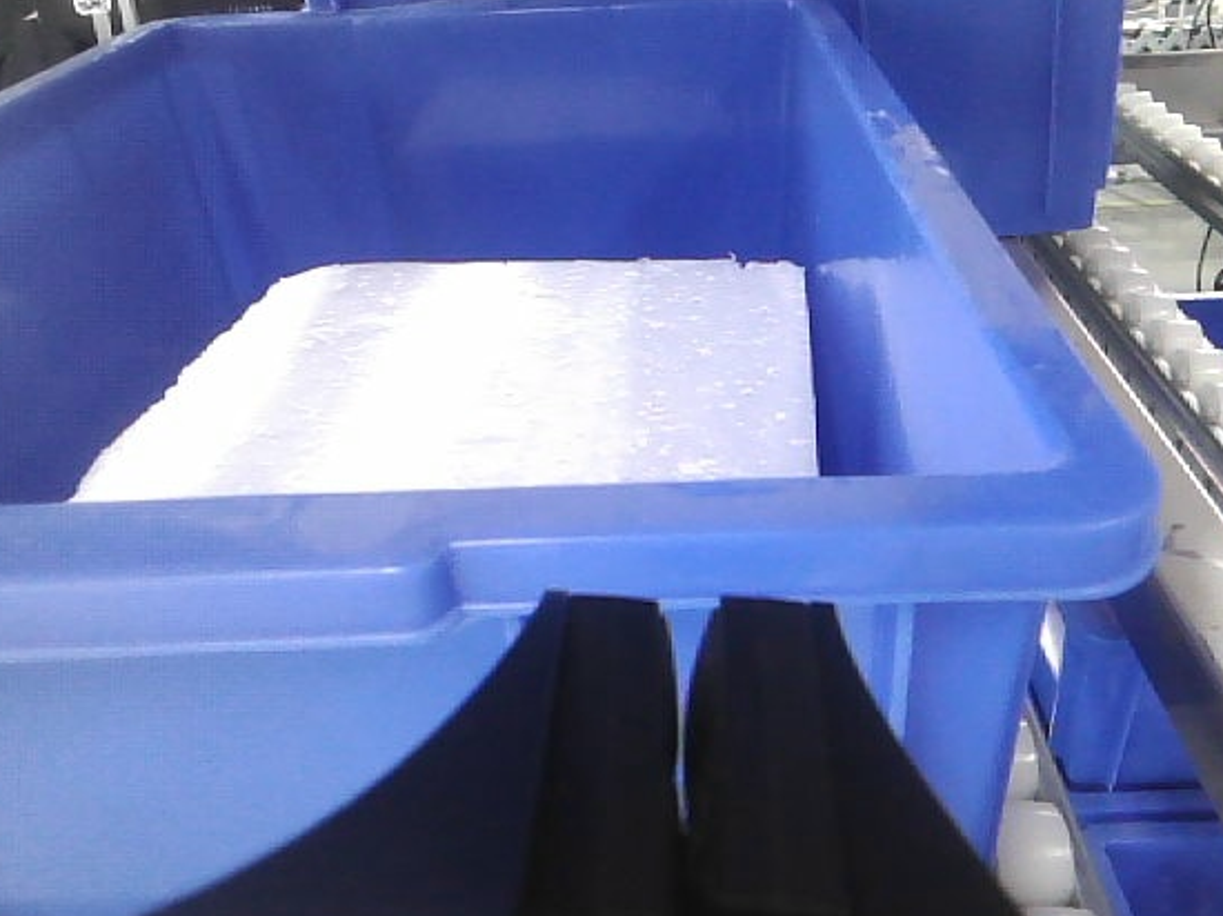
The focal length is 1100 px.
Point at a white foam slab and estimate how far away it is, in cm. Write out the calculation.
Pixel: (479, 374)
Edge pixels: (177, 384), (810, 362)
Span in the image = √((810 - 177)² + (384 - 362)²) = 633 px
Real span ≈ 23.6 cm
Distance = focal length × real span / span in the image = 1100 × 23.6 / 633 = 41.0 cm
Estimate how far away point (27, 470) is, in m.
0.393
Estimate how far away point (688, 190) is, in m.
0.597
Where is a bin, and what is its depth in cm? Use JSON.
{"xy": [192, 196], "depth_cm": 55.2}
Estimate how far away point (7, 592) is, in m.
0.157
